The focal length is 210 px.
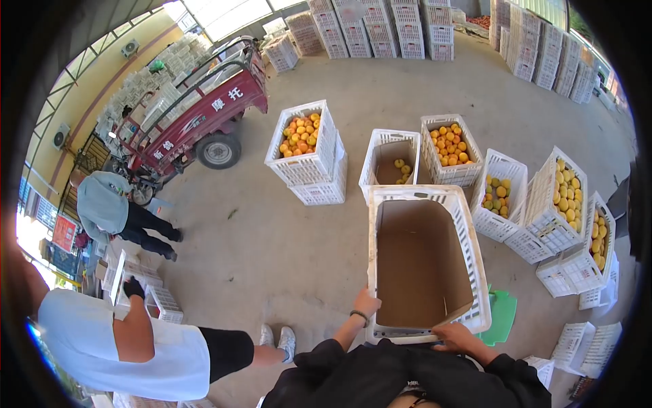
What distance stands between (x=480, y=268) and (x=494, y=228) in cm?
83.0

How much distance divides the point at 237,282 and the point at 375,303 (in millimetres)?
1413

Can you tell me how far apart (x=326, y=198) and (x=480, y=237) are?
1165mm

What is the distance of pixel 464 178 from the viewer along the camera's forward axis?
1.185m

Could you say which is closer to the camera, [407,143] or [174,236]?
[407,143]

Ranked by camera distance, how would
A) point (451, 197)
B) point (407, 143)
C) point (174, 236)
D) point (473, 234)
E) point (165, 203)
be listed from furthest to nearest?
point (165, 203) > point (174, 236) > point (407, 143) > point (451, 197) > point (473, 234)

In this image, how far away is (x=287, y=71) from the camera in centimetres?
283.3

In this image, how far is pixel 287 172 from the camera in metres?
1.262

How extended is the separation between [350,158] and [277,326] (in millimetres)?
1389

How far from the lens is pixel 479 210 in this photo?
38.05 inches

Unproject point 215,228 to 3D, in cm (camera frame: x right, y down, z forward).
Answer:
(-110.6, 18.7, 186.6)

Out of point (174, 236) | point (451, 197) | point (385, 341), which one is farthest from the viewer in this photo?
point (174, 236)

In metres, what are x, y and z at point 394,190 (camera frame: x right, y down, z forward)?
(0.234, -0.067, 0.692)

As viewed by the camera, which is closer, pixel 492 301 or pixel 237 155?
pixel 492 301

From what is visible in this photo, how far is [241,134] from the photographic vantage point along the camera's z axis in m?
2.012

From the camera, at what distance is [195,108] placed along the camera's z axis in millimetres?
1436

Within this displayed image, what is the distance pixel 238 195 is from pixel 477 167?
2.045m

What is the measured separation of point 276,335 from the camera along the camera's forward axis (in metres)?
1.207

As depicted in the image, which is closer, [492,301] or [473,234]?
[473,234]

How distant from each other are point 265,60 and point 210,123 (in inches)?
97.50

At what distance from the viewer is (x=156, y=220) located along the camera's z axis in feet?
5.653

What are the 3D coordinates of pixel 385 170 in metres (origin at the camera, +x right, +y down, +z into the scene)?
(0.454, -0.303, 1.553)

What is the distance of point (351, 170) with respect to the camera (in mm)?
1594
